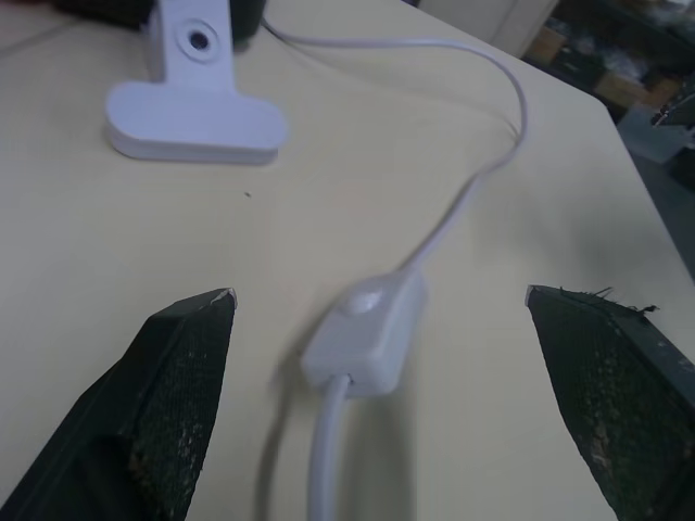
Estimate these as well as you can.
**So how far away from us is the switch @ (365,331) in this picture? Roughly is fine.**
Maybe 13 cm.

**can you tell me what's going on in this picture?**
a gripper's two dark jaws are open over a pale tabletop, with a white cable and its inline switch between them and a white clip-like object behind.

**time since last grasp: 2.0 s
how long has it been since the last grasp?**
2.0 s

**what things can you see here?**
a white cable, an inline switch, a white clip-like object, a table, gripper jaws

**what depth is pixel (291,415) at
Roughly is fine.**
13 cm.

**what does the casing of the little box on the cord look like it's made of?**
white plastic

**Tell which is farther away: pixel (431,244) or pixel (319,450).**
The more distant is pixel (431,244).

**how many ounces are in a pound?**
there are 16 ounces in a pound.

